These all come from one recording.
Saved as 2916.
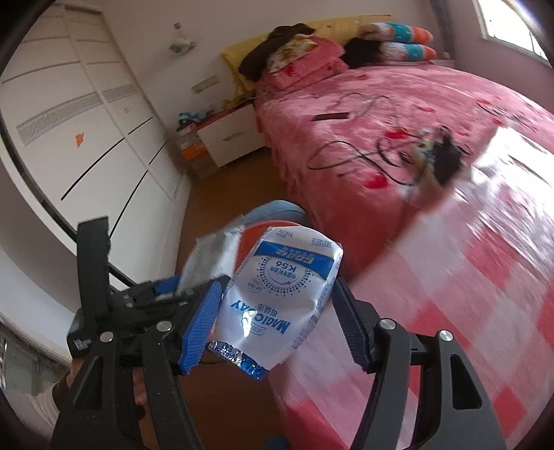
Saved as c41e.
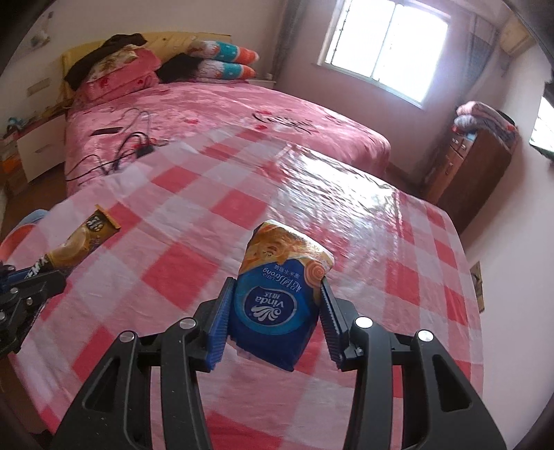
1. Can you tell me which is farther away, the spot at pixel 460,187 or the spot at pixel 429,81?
spot at pixel 429,81
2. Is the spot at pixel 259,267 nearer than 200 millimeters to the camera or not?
yes
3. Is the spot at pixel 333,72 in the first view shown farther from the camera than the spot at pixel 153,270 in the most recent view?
yes
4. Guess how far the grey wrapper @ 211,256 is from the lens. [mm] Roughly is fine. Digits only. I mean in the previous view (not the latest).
230
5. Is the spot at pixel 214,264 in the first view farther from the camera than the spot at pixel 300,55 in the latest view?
no
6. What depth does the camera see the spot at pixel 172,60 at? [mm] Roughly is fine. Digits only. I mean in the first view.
1297
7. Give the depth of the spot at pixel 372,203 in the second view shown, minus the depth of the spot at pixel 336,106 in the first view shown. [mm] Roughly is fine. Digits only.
-454
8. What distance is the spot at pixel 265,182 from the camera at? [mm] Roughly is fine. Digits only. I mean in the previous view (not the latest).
1432
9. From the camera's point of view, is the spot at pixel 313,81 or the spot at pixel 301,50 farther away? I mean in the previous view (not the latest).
spot at pixel 313,81
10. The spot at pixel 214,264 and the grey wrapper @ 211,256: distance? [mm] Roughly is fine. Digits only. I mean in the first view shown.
16
